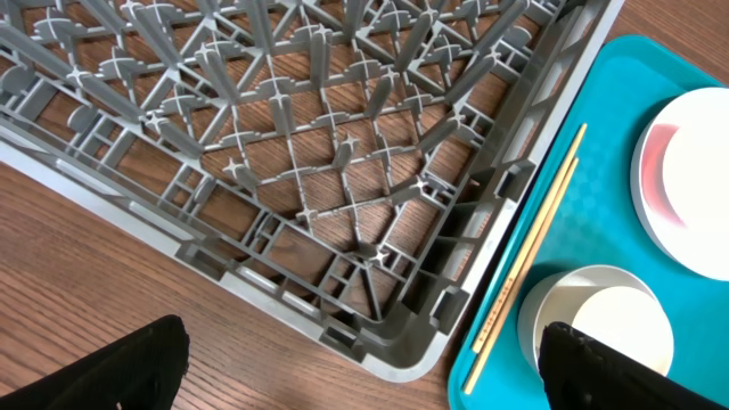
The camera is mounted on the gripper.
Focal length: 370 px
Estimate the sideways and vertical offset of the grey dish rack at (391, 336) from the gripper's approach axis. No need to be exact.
Move the gripper 2 centimeters to the right and 13 centimeters down.
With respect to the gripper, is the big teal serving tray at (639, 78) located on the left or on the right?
Right.
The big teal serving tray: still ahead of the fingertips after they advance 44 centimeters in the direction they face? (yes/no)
No.
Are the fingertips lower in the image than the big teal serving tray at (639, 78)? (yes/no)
Yes.
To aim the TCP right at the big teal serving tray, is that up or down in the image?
Up, as the camera sees it.
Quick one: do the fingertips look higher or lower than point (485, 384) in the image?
In the image, the fingertips appear higher than point (485, 384).
